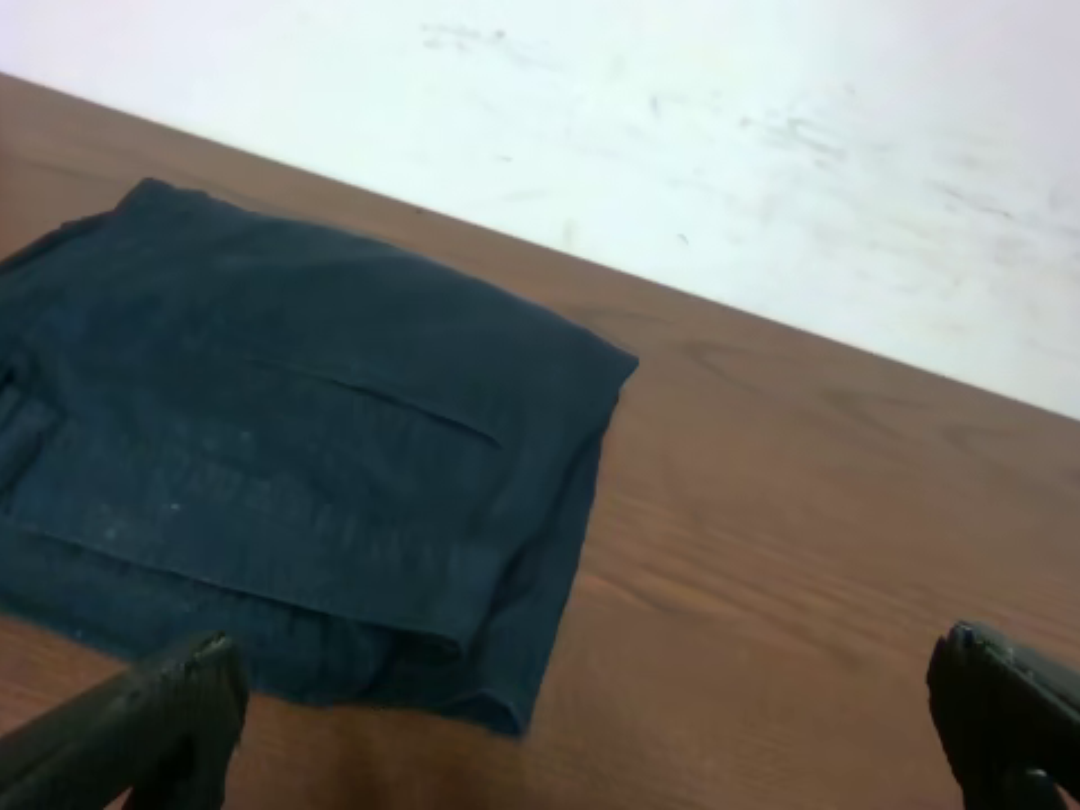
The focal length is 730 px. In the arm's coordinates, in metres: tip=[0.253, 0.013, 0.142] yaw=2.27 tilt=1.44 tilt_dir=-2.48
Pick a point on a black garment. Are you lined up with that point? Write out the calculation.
Black garment: at (237, 428)
Spot straight below the gripper: below the image
Gap right in the image ≈ -0.101 m
Gap up in the image ≈ 0.159 m
Image right, in the arm's axes = (cos(yaw), sin(yaw)) = (cos(2.27), sin(2.27)) = (-0.644, 0.765)
Image up, in the arm's axes = (-sin(yaw), cos(yaw)) = (-0.765, -0.644)
Move = gap right * image right + gap up * image up = -0.101 * (-0.644, 0.765) + 0.159 * (-0.765, -0.644) = (-0.057, -0.180) m
Target = tip + move = (0.253, 0.013) + (-0.057, -0.180) = (0.196, -0.167) m
Distance to move = sqrt((-0.057)^2 + (-0.180)^2) = 0.189 m
Lined up (within 0.02 m)? 0.189 >= 0.02, so no
